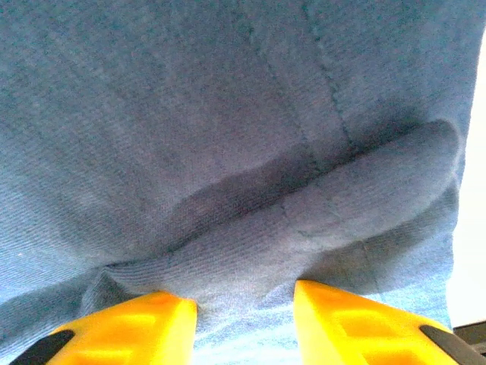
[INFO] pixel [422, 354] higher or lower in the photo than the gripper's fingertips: Lower
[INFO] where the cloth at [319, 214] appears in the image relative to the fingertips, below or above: Above
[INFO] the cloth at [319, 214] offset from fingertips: Right 1.6 centimetres; up 3.7 centimetres; back 1.2 centimetres
